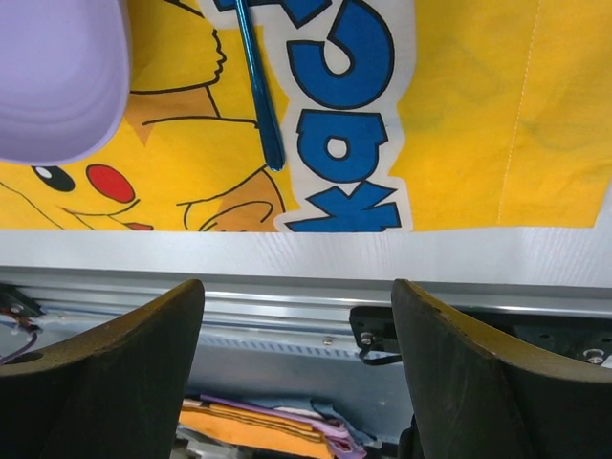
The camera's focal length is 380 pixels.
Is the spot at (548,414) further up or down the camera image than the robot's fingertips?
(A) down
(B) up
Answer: A
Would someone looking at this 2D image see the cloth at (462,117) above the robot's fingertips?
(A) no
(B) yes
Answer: B
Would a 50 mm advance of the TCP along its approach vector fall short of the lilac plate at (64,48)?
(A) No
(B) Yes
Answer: B
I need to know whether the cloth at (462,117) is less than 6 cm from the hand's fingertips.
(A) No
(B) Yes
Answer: A
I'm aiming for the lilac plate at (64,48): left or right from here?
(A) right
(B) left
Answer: B
